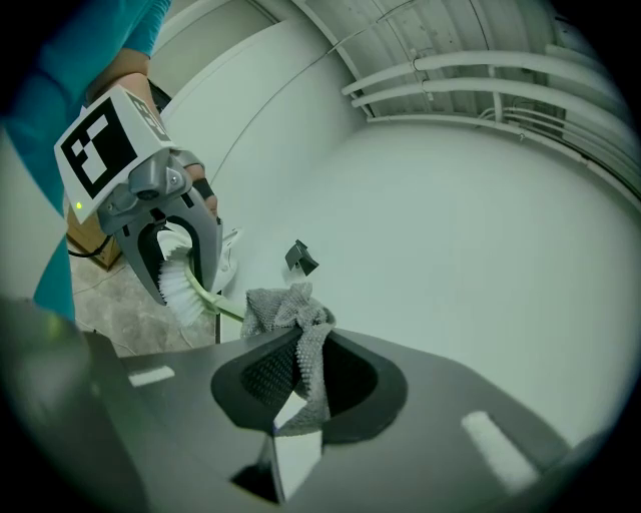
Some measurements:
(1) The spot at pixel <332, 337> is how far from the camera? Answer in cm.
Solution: 8.5
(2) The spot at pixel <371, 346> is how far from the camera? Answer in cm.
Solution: 7.1
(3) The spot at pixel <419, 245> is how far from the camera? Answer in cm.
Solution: 54.5
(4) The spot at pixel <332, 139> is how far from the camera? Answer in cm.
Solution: 149.5
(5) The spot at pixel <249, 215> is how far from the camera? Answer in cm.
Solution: 160.1
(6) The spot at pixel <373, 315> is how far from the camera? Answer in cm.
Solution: 52.3
